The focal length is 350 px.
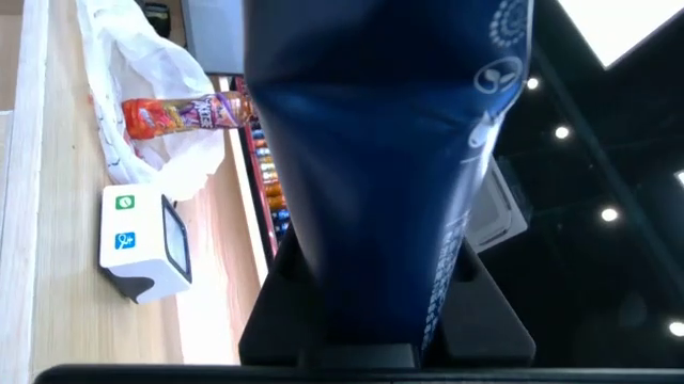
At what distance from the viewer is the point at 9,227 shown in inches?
9.08

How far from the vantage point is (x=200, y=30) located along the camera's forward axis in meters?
0.828

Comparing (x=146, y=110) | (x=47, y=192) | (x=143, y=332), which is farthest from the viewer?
(x=146, y=110)

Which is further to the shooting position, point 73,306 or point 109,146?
point 109,146

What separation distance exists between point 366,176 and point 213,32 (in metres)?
0.934

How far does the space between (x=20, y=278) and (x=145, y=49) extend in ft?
1.324

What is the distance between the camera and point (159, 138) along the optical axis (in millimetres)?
618

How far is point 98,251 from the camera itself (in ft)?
1.096

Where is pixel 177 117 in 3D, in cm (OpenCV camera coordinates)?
(-26.1, -11.3, 55.4)

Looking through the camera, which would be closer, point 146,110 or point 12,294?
point 12,294

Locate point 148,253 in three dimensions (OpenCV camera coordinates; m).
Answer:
(-0.189, 0.063, 0.339)

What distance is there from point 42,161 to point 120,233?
97 millimetres

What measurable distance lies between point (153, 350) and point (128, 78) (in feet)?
1.349

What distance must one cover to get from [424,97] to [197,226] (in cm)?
78.9

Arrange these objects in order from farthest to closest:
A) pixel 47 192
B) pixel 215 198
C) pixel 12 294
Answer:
pixel 215 198 → pixel 47 192 → pixel 12 294

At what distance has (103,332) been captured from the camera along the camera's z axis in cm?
31.3

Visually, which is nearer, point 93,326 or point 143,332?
point 93,326

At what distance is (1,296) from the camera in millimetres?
213

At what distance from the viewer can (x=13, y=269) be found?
0.728 ft

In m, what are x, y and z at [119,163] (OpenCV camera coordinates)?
(-0.260, -0.029, 0.405)

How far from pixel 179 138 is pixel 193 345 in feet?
1.270

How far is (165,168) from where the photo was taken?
1.956 feet

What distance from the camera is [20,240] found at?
0.757ft
